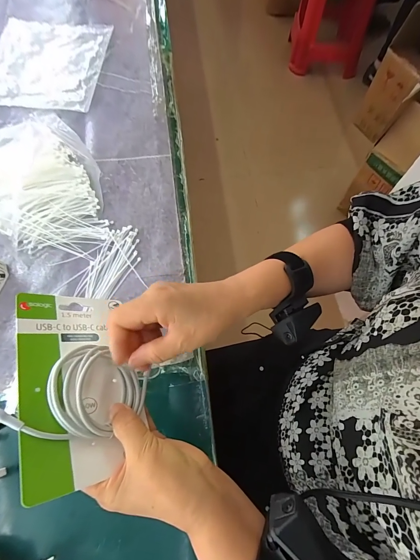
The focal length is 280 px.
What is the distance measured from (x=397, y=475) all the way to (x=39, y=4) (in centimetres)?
98.6

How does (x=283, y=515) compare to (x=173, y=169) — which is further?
(x=173, y=169)

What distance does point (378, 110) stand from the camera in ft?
4.84

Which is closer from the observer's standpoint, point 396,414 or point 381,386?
point 396,414

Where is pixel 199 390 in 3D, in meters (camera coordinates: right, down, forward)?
(-0.012, 0.140, 0.327)

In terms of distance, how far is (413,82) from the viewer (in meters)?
1.29

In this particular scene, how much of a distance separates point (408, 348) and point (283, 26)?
2.52 m

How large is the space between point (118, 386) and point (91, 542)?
0.18 metres

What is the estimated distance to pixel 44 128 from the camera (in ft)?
1.62

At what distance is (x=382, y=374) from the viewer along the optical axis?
0.727ft

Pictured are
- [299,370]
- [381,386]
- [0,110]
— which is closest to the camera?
[381,386]

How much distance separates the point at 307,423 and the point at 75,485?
0.27 m

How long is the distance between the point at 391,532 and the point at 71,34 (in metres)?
0.88

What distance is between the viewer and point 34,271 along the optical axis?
0.40 metres

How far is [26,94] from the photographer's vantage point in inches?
21.28

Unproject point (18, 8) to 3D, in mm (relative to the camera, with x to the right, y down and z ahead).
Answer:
(-386, -544, 681)

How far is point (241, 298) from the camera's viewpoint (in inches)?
10.07

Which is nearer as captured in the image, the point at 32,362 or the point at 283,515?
the point at 283,515

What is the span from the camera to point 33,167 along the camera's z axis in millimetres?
449

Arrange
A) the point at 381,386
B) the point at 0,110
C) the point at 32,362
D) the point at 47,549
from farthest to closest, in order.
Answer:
1. the point at 0,110
2. the point at 47,549
3. the point at 32,362
4. the point at 381,386

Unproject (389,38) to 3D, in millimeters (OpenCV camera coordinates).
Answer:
(948, -1230, 1560)

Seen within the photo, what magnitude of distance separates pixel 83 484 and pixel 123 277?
0.25 meters

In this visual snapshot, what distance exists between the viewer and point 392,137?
3.251 feet
